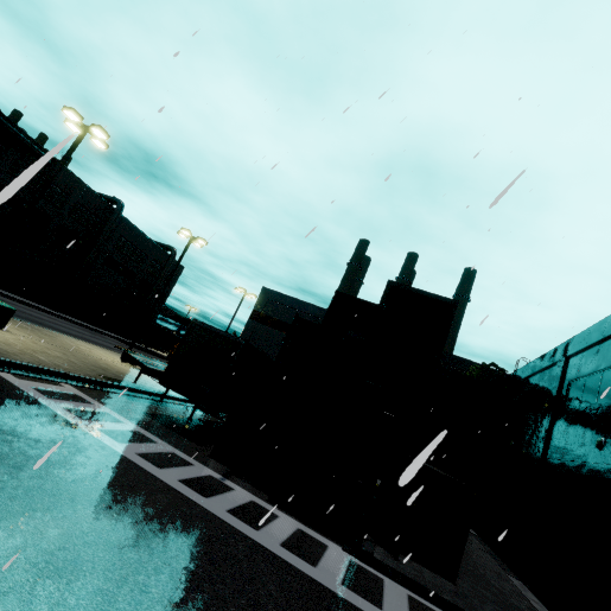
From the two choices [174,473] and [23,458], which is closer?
[23,458]

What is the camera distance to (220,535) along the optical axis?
24.4 feet

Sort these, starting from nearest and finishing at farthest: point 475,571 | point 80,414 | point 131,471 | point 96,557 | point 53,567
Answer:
point 53,567 → point 96,557 → point 131,471 → point 80,414 → point 475,571

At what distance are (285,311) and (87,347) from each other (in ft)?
55.5

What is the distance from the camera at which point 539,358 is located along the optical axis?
2397 centimetres

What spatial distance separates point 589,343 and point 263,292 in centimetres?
2551

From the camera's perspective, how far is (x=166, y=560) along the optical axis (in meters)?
5.76

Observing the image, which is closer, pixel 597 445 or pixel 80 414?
pixel 80 414

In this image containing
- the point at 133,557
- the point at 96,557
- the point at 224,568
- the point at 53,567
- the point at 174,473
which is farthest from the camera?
the point at 174,473

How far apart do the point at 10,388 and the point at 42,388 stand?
1.46 metres

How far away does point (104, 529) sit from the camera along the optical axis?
226 inches

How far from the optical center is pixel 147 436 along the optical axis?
11791 mm

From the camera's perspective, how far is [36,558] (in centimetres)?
449

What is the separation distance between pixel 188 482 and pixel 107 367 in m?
13.1

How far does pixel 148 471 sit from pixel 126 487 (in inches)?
55.9

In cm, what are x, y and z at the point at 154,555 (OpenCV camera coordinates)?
(-225, 367, 573)

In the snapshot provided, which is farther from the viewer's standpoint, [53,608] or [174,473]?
[174,473]

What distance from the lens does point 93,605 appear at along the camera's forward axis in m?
4.24

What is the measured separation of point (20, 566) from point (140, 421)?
30.7ft

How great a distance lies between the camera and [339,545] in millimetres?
10416

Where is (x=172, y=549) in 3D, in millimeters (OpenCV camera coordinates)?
(-2121, 3829, 6132)

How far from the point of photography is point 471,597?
34.2 feet

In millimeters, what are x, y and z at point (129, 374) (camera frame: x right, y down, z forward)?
(-10063, 3859, 21409)
